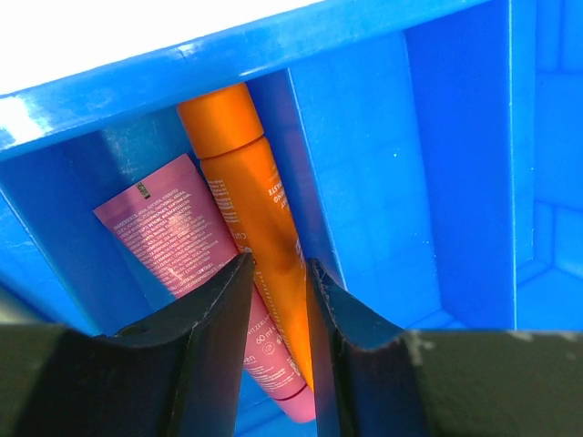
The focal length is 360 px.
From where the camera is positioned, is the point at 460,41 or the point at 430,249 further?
the point at 430,249

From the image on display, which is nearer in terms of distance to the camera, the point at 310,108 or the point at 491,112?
the point at 491,112

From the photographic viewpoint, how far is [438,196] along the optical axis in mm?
198

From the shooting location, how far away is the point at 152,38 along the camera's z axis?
0.140m

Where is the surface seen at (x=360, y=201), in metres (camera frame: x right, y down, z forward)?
(0.038, -0.011, 0.194)

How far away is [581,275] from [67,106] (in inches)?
11.17

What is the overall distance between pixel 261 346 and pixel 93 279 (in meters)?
0.081

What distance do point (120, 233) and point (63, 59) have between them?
0.228ft

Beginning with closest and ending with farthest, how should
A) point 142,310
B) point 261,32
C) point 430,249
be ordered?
point 261,32 < point 142,310 < point 430,249

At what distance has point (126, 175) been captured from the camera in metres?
0.148

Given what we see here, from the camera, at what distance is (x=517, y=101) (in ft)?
0.673

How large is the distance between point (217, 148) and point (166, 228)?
4.4 centimetres

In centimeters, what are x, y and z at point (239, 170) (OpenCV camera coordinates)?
(-1.9, -2.0, 13.5)

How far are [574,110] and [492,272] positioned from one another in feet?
0.331

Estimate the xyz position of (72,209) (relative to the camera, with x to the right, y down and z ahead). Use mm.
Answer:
(-79, -5, 129)

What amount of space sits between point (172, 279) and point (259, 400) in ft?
0.339

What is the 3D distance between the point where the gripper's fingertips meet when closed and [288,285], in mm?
12

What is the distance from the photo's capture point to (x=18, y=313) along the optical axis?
0.147m

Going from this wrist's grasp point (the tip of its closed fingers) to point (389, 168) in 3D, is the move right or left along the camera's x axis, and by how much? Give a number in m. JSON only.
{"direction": "right", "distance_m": 0.059}

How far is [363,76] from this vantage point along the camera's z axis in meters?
0.170

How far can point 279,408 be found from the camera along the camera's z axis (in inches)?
8.13

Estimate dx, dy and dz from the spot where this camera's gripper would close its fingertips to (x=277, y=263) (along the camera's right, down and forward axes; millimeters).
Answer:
(0, 0, 1)

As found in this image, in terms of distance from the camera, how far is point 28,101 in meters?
0.068

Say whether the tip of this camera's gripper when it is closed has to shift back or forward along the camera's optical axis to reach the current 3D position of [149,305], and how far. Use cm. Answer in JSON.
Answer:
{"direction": "forward", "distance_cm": 2.3}

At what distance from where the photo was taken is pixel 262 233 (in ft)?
0.474

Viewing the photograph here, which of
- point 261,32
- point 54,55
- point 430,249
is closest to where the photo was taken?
point 261,32

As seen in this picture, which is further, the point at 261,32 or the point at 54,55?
the point at 54,55
